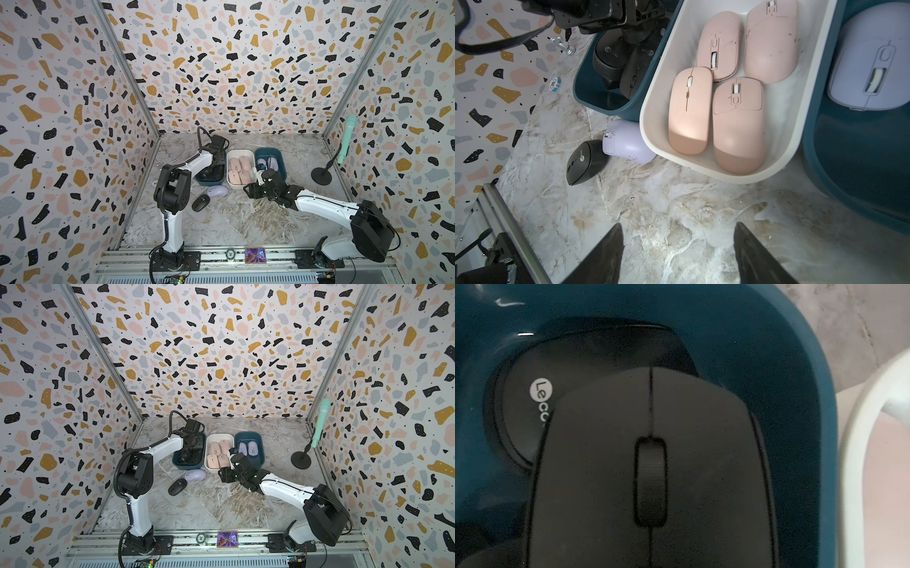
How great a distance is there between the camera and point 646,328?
0.482 ft

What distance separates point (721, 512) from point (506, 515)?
0.12m

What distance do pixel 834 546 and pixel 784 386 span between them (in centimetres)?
4.7

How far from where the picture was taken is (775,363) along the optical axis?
0.402ft

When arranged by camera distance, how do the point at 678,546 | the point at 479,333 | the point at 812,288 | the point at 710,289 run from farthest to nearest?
1. the point at 812,288
2. the point at 479,333
3. the point at 710,289
4. the point at 678,546

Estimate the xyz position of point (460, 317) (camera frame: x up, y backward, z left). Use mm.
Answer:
(41, -122, 90)

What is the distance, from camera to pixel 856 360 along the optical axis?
0.594 ft

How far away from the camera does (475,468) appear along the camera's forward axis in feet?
0.49

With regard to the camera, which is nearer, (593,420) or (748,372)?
(593,420)

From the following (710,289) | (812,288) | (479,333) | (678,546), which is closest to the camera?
(678,546)

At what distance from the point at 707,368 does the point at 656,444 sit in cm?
8.8

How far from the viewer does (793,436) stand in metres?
0.12

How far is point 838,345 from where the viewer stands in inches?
7.09

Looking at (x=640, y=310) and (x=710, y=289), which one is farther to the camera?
(x=640, y=310)

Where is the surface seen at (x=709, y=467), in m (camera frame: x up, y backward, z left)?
(-0.008, -0.079, -0.005)

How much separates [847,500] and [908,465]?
0.06 metres

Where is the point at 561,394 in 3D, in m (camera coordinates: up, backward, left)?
(0.012, -0.132, 0.050)

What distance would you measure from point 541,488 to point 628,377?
0.03 metres

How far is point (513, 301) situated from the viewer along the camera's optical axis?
122mm

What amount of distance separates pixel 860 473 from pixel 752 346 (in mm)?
52

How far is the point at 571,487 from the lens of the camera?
0.07 meters

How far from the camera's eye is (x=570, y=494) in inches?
2.92

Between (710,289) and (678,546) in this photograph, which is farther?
(710,289)
